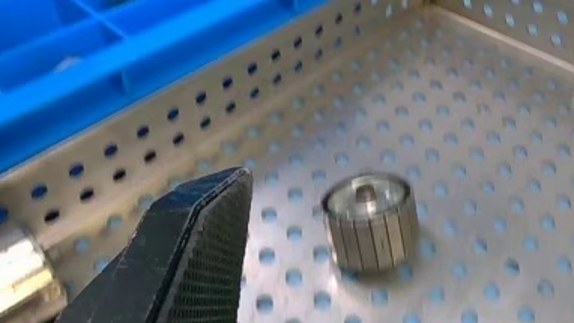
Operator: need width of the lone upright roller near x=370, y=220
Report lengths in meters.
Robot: My estimate is 0.032 meters.
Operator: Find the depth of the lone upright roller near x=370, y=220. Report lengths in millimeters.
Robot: It's roughly 214 millimeters from the lens.
